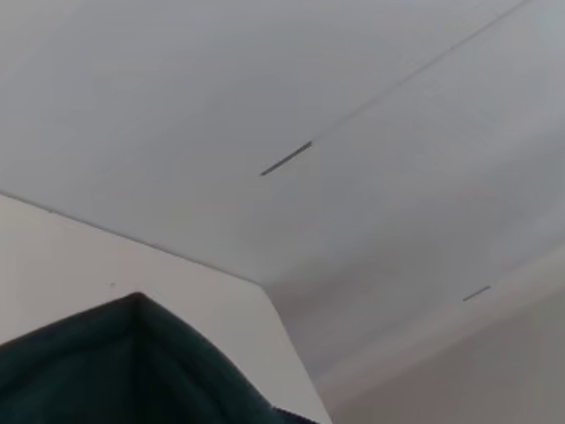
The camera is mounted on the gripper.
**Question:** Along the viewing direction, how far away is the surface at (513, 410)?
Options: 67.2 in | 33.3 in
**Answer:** 67.2 in

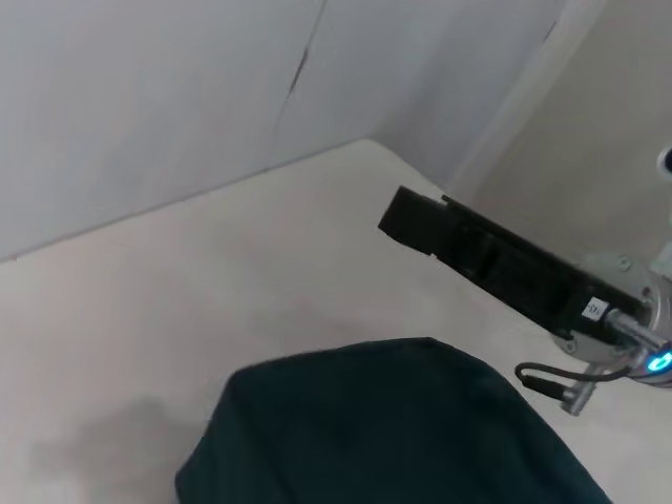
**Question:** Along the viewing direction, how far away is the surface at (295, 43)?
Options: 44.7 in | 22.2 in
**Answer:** 22.2 in

